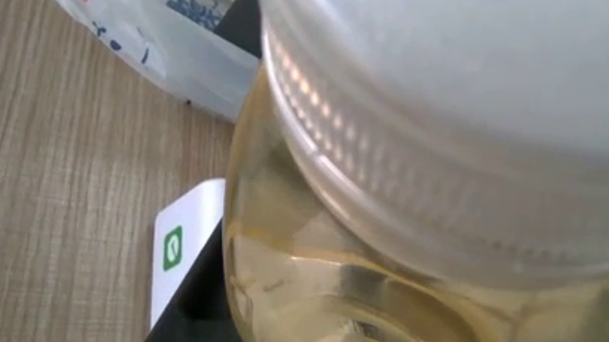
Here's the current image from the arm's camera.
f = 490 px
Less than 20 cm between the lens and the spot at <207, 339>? Yes
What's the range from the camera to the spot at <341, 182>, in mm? 63 mm
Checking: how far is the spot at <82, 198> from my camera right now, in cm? 24.1 cm
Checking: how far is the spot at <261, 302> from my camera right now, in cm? 7.5 cm
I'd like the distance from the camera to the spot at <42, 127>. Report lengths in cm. 24.6 cm
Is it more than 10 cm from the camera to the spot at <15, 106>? Yes
